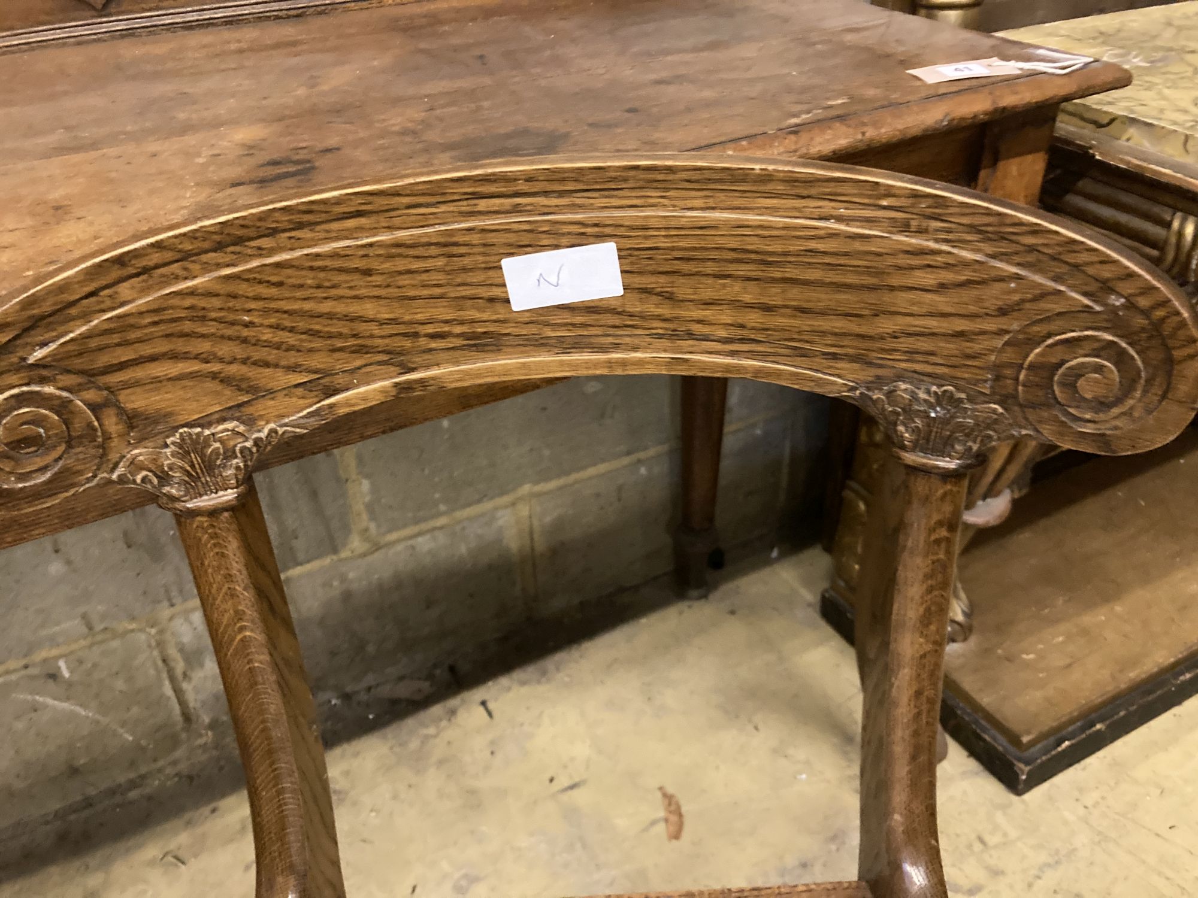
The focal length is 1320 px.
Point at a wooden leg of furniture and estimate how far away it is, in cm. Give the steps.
Location: (698, 480)
Edges: (693, 597), (705, 377)
Apparent size = √((705 - 693)² + (597 - 377)²) = 220 px
True size ≈ 21.7 cm
Distance = focal length × true size / apparent size = 1320 × 21.7 / 220 = 130.2 cm
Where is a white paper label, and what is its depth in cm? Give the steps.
Location: (563, 275)
Edges: (505, 282), (618, 268)
Apparent size = √((618 - 505)² + (282 - 268)²) = 114 px
True size ≈ 4.4 cm
Distance = focal length × true size / apparent size = 1320 × 4.4 / 114 = 50.9 cm
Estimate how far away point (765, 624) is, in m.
1.352
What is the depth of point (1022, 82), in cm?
75.5
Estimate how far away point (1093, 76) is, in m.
0.778
